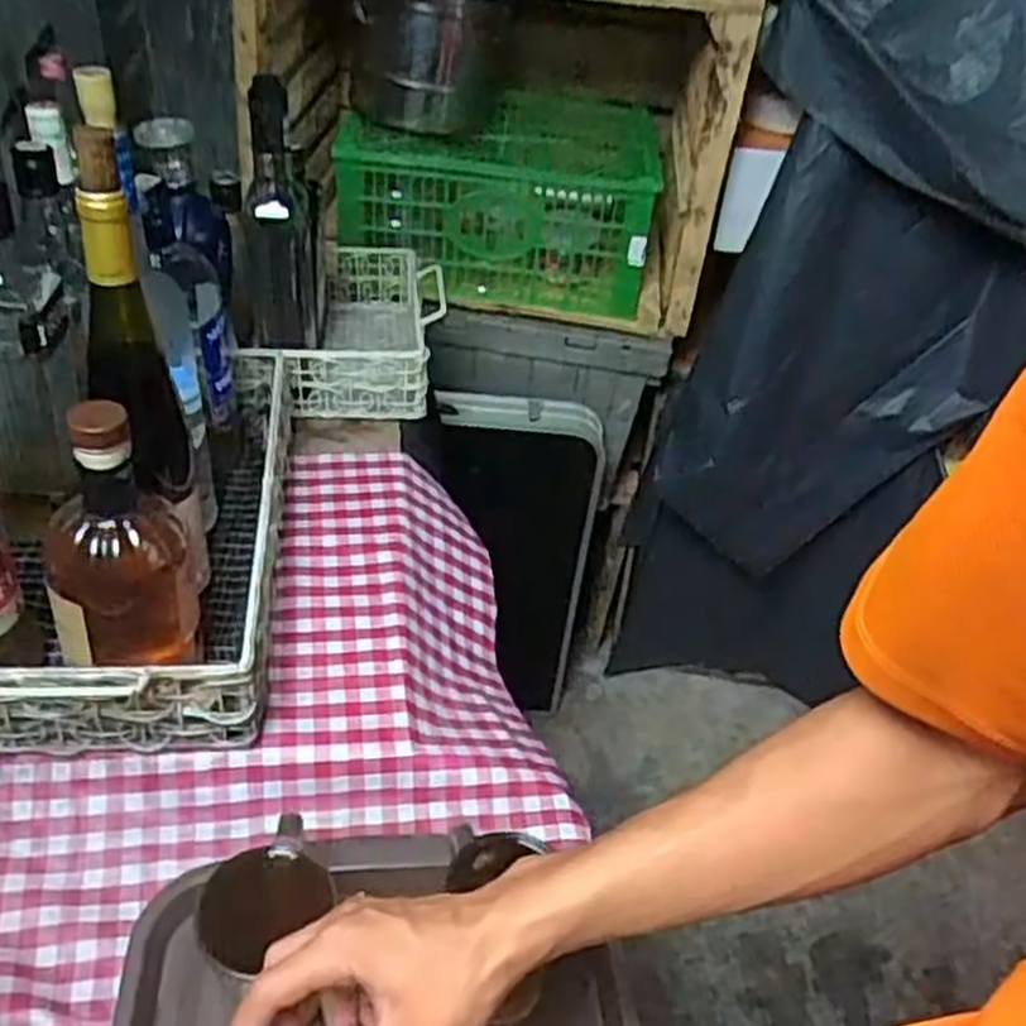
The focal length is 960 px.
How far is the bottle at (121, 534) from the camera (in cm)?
64.4
